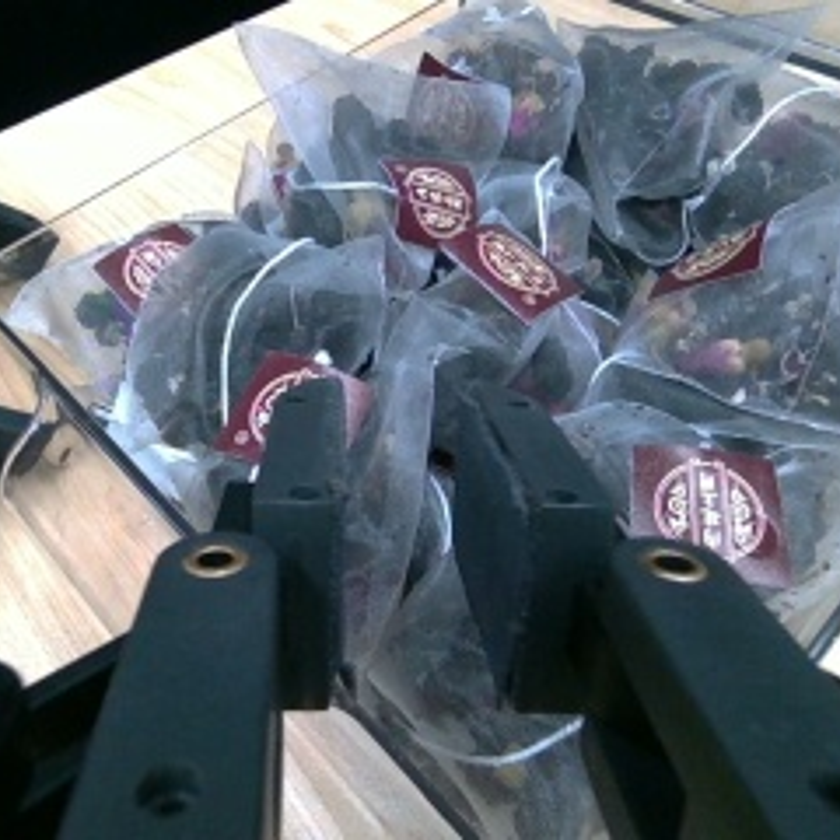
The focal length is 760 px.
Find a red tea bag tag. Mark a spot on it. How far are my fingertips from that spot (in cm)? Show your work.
Where the fingertips would meet: at (397, 478), depth ≈ 11.2 cm
Red tea bag tag: at (708, 498), depth ≈ 10.8 cm
Ahead = object depth - fingertip depth = 10.8 - 11.2 = -0.4 cm
Right of the fingertips ≈ 4.4 cm
Down from the fingertips ≈ 0.3 cm
Straight-line distance = √(ahead² + right² + down²) = √((-0.4)² + 4.4² + 0.3²) = 4.4 cm
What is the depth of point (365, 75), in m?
0.153
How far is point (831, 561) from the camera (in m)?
0.101
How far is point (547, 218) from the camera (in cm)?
14.6
